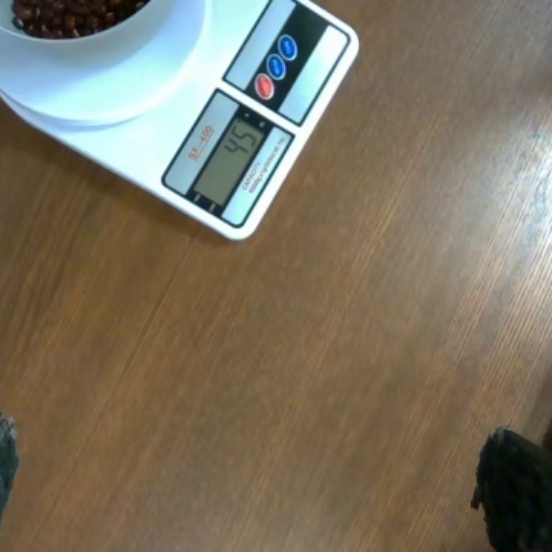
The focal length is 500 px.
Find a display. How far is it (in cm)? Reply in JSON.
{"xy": [243, 140], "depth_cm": 30.0}
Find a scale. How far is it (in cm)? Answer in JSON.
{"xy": [187, 106], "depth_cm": 29.7}
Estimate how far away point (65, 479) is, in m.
0.298
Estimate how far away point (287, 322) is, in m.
0.307
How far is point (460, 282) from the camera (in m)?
0.309
